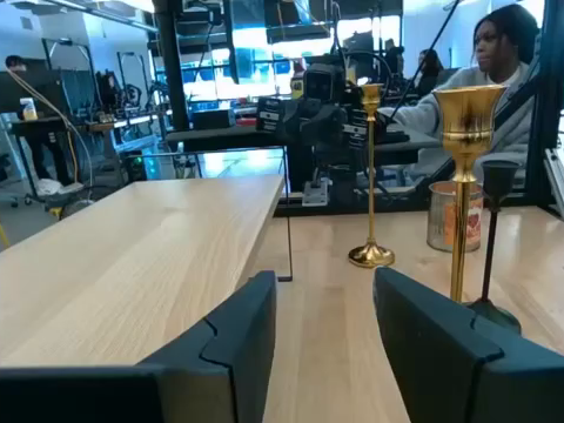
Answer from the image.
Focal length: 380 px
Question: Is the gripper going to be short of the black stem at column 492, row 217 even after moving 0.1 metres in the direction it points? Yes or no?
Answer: yes

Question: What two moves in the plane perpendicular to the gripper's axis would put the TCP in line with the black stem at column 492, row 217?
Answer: right by 18.0 centimetres; down by 6.6 centimetres

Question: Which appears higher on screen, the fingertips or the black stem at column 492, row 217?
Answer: the black stem at column 492, row 217

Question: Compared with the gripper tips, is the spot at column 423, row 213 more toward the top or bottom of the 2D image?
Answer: top

